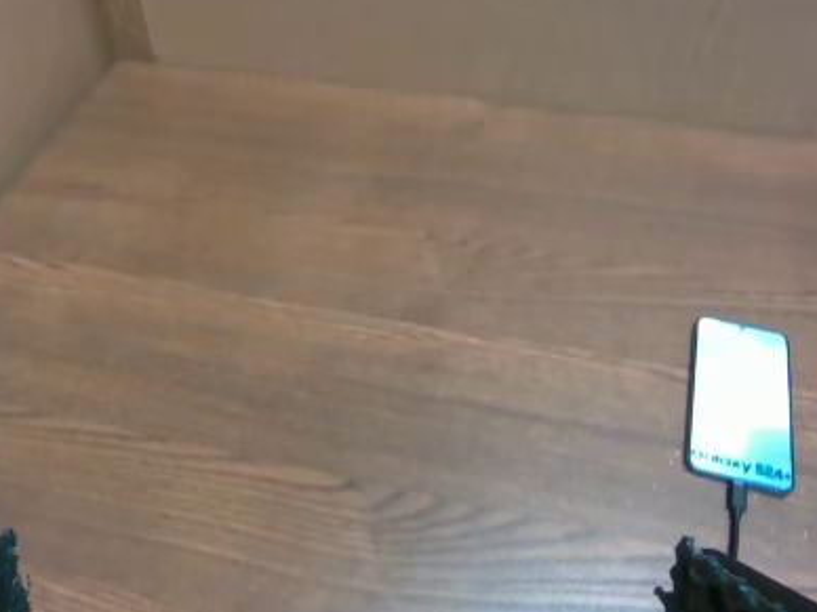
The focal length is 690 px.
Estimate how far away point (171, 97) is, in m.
0.857
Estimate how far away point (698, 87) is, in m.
0.769
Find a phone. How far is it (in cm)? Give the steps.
Position in the image: (740, 413)
Edges: (689, 405), (790, 405)
Apparent size = 790 - 689 = 101 px
True size ≈ 8.1 cm
Distance = focal length · true size / apparent size = 690 · 8.1 / 101 = 55.3 cm
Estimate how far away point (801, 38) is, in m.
0.706
